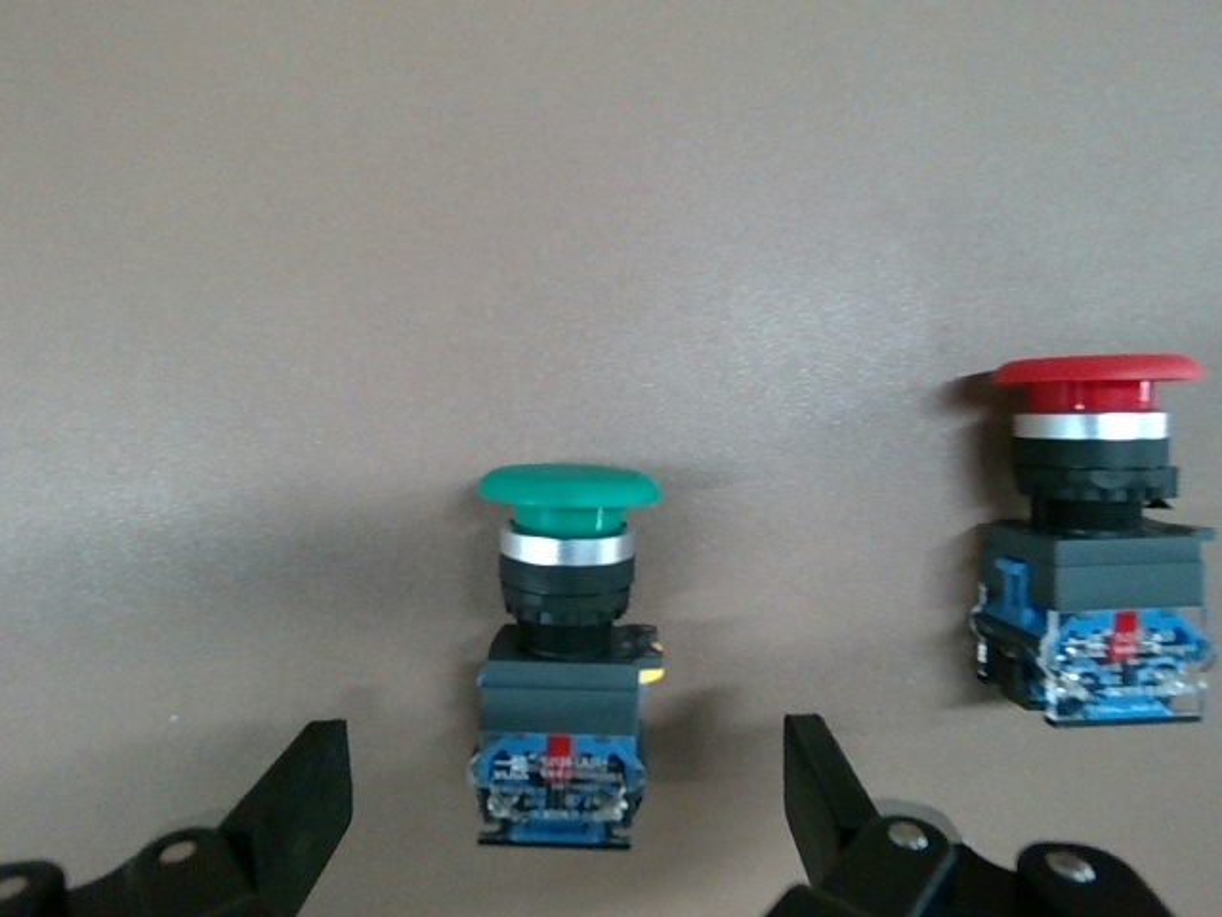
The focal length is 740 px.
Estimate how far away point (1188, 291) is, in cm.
17.8
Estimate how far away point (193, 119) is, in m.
0.17
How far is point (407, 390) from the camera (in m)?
0.18
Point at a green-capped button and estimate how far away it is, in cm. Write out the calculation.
Location: (562, 501)
Endpoints: (491, 500), (655, 500)
Size in the image = 655 - 491 = 164 px
True size ≈ 3.5 cm
Distance = focal length × true size / size in the image = 740 × 3.5 / 164 = 15.8 cm
